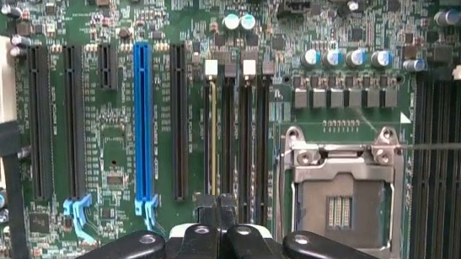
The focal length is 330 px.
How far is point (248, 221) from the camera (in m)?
0.198
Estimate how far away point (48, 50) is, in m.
0.195
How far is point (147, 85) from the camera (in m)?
0.188
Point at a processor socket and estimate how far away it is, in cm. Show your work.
Pixel: (340, 198)
Endpoints: (292, 194), (401, 194)
Apparent size = 401 - 292 = 109 px
Real size ≈ 6.7 cm
Distance from the camera = focal length * real size / apparent size = 330 * 6.7 / 109 = 20.3 cm
